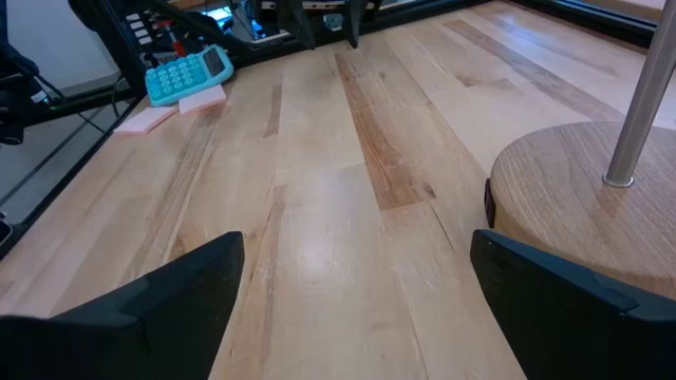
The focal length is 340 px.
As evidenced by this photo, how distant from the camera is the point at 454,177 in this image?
0.967 ft

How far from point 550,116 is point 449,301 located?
9.11 inches

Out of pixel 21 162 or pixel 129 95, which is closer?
pixel 129 95

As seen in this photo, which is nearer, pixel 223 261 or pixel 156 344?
pixel 156 344

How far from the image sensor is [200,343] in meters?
0.08

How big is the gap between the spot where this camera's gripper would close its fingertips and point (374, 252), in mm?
146

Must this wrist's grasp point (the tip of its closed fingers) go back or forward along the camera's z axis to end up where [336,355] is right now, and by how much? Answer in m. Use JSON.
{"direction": "forward", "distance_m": 0.091}

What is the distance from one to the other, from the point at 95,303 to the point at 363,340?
0.549 ft

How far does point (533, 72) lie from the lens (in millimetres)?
407

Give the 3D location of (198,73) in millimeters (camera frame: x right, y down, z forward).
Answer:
(-260, -218, 643)

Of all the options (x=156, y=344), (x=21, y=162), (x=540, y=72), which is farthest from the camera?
(x=21, y=162)

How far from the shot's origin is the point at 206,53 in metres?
0.68

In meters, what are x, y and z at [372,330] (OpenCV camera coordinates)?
(0.022, 0.086, 0.207)

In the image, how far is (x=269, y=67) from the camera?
2.198 feet

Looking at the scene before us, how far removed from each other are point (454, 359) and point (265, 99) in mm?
458

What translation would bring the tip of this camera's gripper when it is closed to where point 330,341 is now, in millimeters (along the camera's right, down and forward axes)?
(-14, 74, 98)

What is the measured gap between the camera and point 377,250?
0.25 meters

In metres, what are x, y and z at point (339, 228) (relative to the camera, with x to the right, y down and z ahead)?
(0.003, 0.032, 0.279)

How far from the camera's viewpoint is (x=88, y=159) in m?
0.51

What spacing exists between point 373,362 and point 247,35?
0.74m

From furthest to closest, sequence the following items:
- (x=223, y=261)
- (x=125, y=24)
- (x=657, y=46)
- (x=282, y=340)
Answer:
(x=125, y=24) → (x=282, y=340) → (x=657, y=46) → (x=223, y=261)

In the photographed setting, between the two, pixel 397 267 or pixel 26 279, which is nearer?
pixel 397 267

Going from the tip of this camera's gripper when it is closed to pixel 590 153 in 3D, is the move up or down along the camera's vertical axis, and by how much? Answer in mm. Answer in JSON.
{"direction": "up", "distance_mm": 42}

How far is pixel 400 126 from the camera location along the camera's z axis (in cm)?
37.9

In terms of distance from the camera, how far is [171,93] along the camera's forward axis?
2.026 ft

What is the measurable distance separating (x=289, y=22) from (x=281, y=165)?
23.8 centimetres

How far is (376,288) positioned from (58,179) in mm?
494
